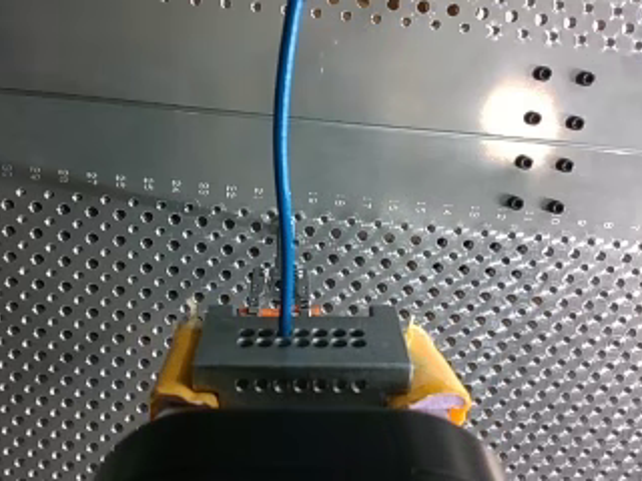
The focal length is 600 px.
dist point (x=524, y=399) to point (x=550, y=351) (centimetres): 5
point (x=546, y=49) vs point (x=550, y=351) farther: point (x=550, y=351)
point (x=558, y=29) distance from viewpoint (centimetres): 42
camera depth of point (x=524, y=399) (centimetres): 50
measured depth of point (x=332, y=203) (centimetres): 44
